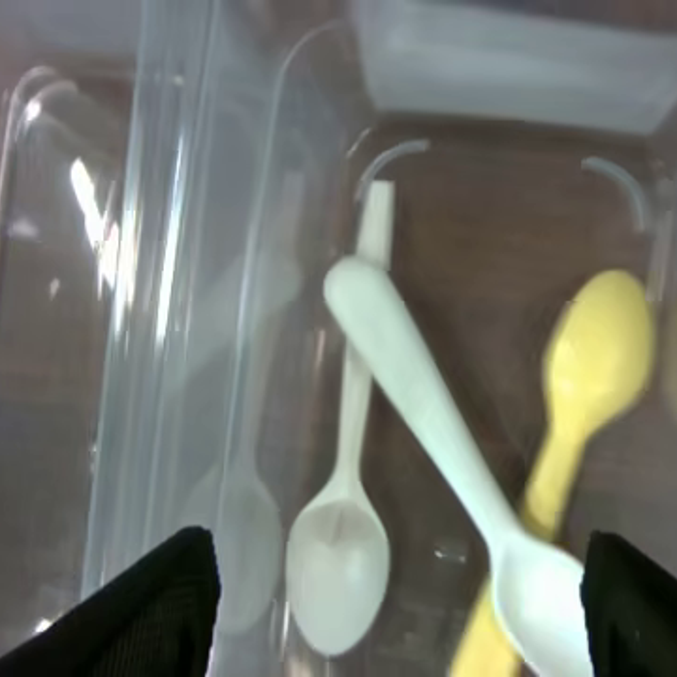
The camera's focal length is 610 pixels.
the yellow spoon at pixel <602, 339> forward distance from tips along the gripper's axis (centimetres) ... 10.4
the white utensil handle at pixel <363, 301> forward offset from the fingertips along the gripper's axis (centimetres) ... 11.4
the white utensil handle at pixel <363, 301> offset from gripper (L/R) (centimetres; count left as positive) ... 1.2
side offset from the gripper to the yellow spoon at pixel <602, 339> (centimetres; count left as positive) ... -6.4
